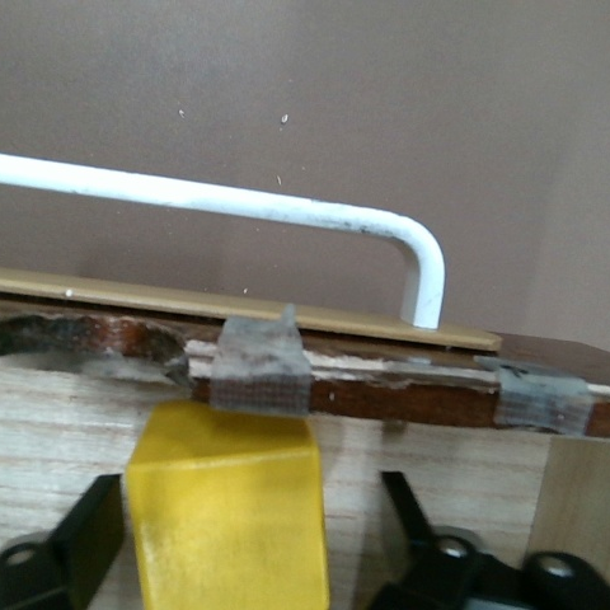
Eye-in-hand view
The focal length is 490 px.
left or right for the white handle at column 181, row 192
Easy: left.

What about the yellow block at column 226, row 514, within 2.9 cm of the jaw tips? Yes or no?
No.

